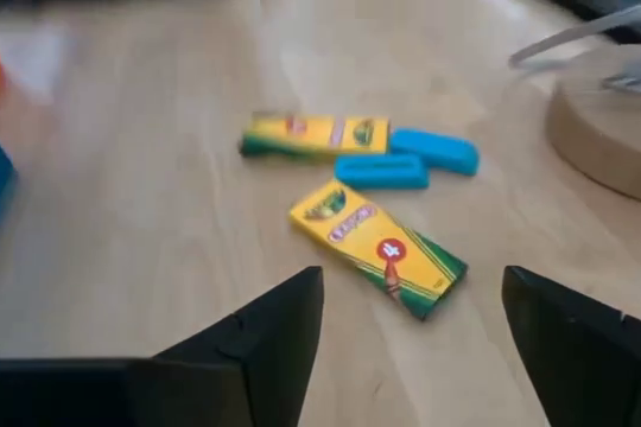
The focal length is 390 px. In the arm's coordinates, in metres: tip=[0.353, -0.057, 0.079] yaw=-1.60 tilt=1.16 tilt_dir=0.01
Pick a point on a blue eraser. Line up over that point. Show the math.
Blue eraser: at (446, 152)
Spot straight below the gripper: (415, 389)
Offset right in the picture ≈ 0.030 m
Offset up in the picture ≈ 0.141 m
Picture right, in the arm's axes = (cos(yaw), sin(yaw)) = (cos(-1.60), sin(-1.60)) = (-0.029, -1.000)
Picture up, in the arm's axes = (-sin(yaw), cos(yaw)) = (1.000, -0.029)
Move = offset right · picture right + offset up · picture up = 0.030 · (-0.029, -1.000) + 0.141 · (1.000, -0.029) = (0.140, -0.034) m
Target = tip + move = (0.353, -0.057) + (0.140, -0.034) = (0.493, -0.091) m
Length of the move = √(0.140² + (-0.034)²) = 0.144 m
Already lined up (within 0.02 m)? 0.144 ≥ 0.02, so no
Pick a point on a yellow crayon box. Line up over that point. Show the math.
Yellow crayon box: at (412, 268)
Spot straight below the gripper: (415, 389)
Offset right in the picture ≈ 0.002 m
Offset up in the picture ≈ 0.052 m
Picture right, in the arm's axes = (cos(yaw), sin(yaw)) = (cos(-1.60), sin(-1.60)) = (-0.029, -1.000)
Picture up, in the arm's axes = (-sin(yaw), cos(yaw)) = (1.000, -0.029)
Move = offset right · picture right + offset up · picture up = 0.002 · (-0.029, -1.000) + 0.052 · (1.000, -0.029) = (0.052, -0.004) m
Target = tip + move = (0.353, -0.057) + (0.052, -0.004) = (0.405, -0.061) m
Length of the move = √(0.052² + (-0.004)²) = 0.052 m
Already lined up (within 0.02 m)? 0.052 ≥ 0.02, so no
